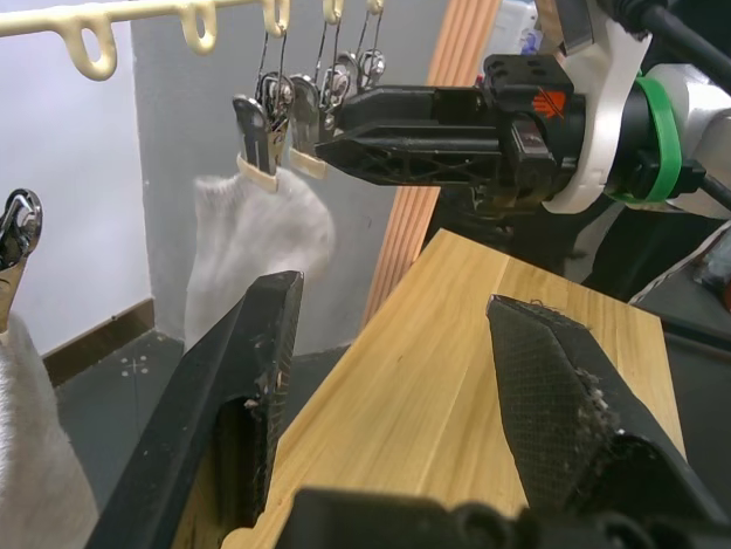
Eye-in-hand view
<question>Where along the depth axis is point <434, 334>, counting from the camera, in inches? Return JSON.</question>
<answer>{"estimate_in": 16.6}</answer>
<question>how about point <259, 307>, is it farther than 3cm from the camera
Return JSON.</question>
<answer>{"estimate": true}</answer>
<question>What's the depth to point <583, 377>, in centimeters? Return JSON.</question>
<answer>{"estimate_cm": 6.7}</answer>
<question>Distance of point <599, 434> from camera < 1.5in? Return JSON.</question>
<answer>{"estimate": false}</answer>
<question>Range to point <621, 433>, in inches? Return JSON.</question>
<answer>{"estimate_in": 2.3}</answer>
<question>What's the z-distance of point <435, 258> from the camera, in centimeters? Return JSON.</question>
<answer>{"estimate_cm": 54.2}</answer>
